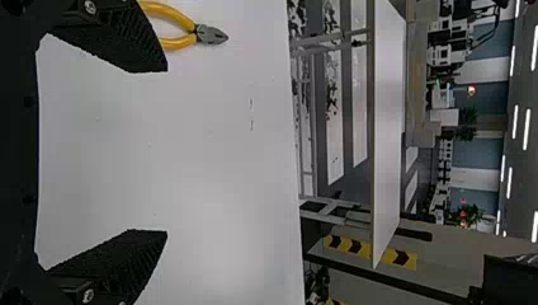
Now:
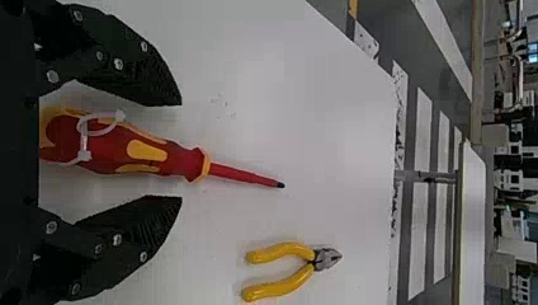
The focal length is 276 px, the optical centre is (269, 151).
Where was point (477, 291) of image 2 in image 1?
[394, 129]
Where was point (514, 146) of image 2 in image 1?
[445, 21]
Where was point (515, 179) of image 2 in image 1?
[444, 54]
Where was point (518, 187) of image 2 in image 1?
[446, 61]
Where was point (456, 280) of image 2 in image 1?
[372, 115]
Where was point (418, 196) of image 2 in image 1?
[357, 77]
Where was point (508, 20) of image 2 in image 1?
out of view
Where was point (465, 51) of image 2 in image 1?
out of view
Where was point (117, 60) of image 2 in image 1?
out of view
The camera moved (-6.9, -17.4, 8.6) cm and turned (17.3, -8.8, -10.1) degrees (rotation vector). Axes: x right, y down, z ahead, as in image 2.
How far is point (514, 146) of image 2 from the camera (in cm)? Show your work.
In image 1: (445, 21)
Lens distortion: small
Corrected for the turn = (445, 21) rotated by (-17.3, 8.8, 10.1) degrees = (508, 140)
Parallax in x = 508 - 514 = -6 px, too small to triangulate
Estimated depth: about 679.9 cm
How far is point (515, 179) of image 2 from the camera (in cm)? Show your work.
In image 1: (444, 54)
Lens distortion: small
Corrected for the turn = (444, 54) rotated by (-17.3, 8.8, 10.1) degrees = (509, 172)
Parallax in y = 172 - 179 = -7 px, too small to triangulate
Estimated depth: about 683.3 cm
